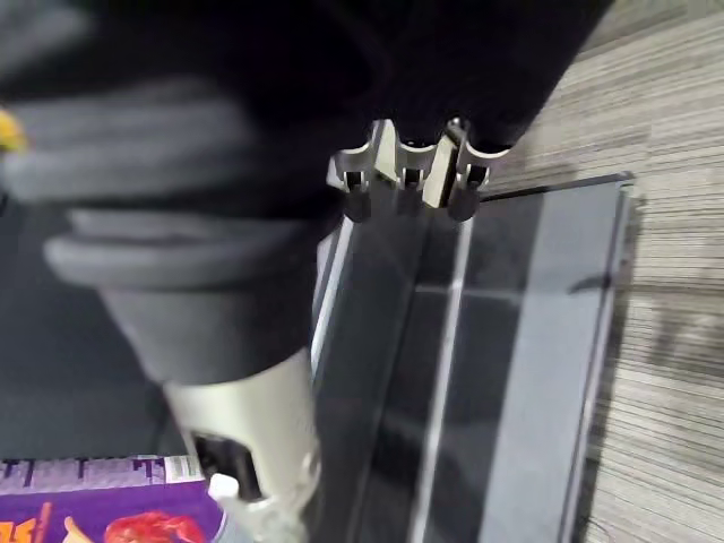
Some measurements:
<question>i need the depth for the spot at (352, 123)
(in m) A rough figure will do. Just the number.</question>
<answer>0.06</answer>
<question>What depth does the camera see the spot at (415, 514) at? (in m) A rough figure will do. Just the number.</question>
<answer>0.53</answer>
<question>Quick check: how far is the spot at (427, 424) from the spot at (415, 514)? (in m) A rough figure will do. Just the number.</question>
<answer>0.13</answer>
<question>Tell me how far into the scene the spot at (105, 243) sits, measured from the camera. (in m) A rough figure will do. Just the number.</question>
<answer>0.06</answer>
<question>Looking at this photo, what's the depth of the spot at (427, 424)? (in m) A rough figure will do. Just the number.</question>
<answer>0.56</answer>
